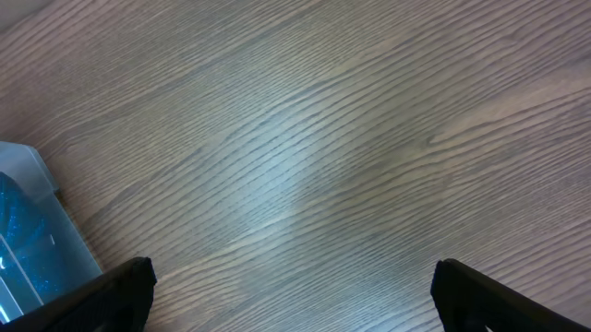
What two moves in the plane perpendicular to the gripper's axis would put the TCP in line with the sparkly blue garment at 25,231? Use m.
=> left 0.288 m / down 0.127 m
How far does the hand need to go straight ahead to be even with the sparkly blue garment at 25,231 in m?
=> 0.185 m
